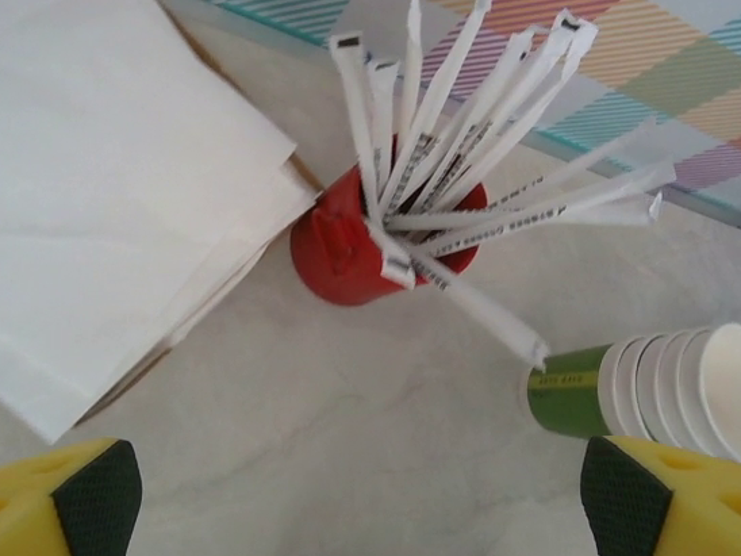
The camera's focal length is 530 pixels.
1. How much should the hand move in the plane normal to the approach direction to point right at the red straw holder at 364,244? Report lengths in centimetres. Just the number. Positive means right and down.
(0.5, 5.2)
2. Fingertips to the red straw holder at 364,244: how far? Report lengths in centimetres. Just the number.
21.9
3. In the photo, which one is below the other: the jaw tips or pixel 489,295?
the jaw tips
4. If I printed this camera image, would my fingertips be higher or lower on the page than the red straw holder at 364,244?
lower
